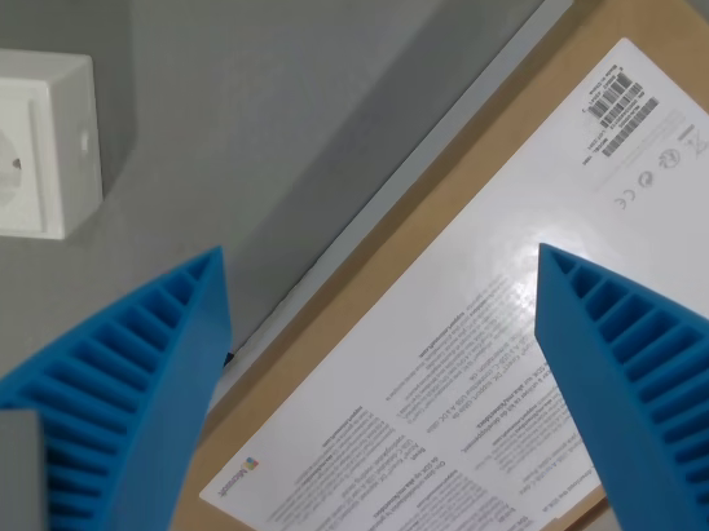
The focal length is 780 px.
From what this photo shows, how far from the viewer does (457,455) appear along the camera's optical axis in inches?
12.70

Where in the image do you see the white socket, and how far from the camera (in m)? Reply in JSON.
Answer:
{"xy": [20, 144], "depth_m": 0.280}

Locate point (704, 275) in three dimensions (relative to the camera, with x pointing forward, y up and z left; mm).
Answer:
(285, -4, -128)

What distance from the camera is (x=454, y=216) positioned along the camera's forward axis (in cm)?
27.8

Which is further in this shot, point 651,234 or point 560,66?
point 651,234

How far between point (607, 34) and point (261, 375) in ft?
0.58

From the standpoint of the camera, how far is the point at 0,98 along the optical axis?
0.900 ft

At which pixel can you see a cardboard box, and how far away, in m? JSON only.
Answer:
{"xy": [505, 332], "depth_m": 0.297}

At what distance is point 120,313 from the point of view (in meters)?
0.12

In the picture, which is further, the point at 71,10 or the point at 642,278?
the point at 71,10

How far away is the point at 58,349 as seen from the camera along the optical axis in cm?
11.0

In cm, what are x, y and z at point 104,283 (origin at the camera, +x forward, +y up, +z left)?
(35.9, -0.8, 11.3)

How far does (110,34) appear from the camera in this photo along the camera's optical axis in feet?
1.03

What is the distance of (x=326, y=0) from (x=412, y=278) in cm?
11.3

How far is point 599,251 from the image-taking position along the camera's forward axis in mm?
282

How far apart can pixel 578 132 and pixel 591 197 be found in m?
0.02

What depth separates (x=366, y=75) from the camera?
12.51 inches

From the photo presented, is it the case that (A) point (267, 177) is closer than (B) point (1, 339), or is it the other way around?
(A) point (267, 177)

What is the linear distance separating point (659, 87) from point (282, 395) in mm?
178

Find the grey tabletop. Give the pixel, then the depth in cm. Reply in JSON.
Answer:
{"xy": [285, 58], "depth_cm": 31.5}
